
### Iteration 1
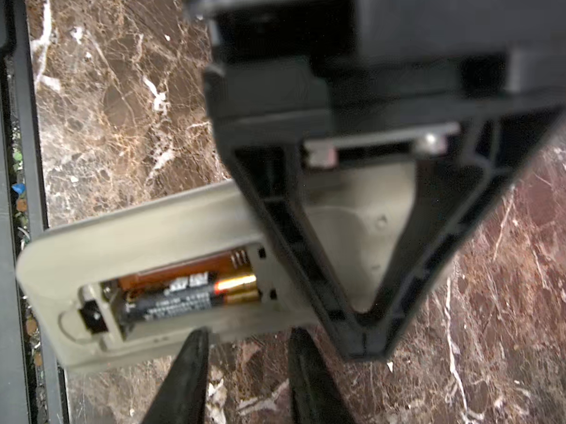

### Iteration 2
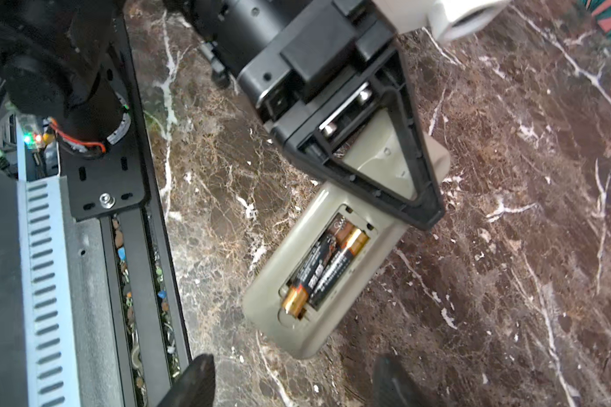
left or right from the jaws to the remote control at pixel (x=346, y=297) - Right.
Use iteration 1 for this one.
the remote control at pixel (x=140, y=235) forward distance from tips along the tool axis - 13 millimeters.
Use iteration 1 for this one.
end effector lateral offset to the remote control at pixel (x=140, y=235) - Left 30 millimeters.
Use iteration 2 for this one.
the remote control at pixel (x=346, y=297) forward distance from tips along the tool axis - 56 millimeters.
